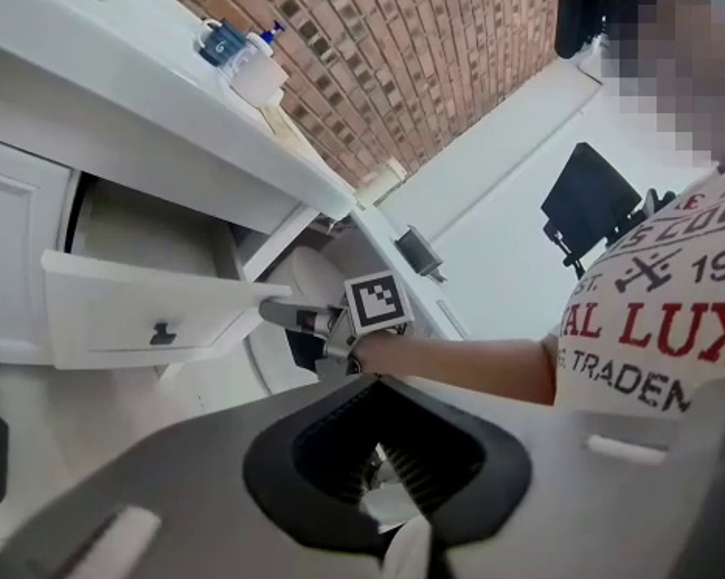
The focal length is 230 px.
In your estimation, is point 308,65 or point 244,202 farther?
point 308,65

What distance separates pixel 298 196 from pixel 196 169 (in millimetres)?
139

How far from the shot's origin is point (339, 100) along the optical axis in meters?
0.675

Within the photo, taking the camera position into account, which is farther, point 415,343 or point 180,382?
point 180,382

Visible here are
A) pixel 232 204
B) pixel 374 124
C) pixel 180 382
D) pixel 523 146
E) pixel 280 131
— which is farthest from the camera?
pixel 523 146

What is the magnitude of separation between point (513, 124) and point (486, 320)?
116.0 centimetres

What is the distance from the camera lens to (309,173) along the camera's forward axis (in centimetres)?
28.5

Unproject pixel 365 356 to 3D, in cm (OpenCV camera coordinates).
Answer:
(0.3, 7.6, 26.2)

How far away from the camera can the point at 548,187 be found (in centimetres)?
95.3

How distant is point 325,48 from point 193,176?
65.5cm

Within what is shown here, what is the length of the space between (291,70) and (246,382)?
3.693 ft

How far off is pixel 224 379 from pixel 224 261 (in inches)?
25.37

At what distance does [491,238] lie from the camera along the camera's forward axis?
109.1 centimetres

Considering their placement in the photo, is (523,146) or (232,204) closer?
(232,204)

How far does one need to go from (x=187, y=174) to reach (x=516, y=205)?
4.380 feet

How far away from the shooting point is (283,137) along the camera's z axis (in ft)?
1.203

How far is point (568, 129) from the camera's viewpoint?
34.30 inches

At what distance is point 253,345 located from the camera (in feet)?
3.214

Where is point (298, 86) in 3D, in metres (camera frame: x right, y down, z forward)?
(-0.212, -0.636, 0.565)

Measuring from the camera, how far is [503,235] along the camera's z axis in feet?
3.488

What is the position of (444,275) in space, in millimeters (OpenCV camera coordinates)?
(433, -69, 1188)

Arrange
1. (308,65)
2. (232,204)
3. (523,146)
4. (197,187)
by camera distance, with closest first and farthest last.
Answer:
(197,187), (232,204), (308,65), (523,146)

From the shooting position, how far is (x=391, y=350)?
0.262m
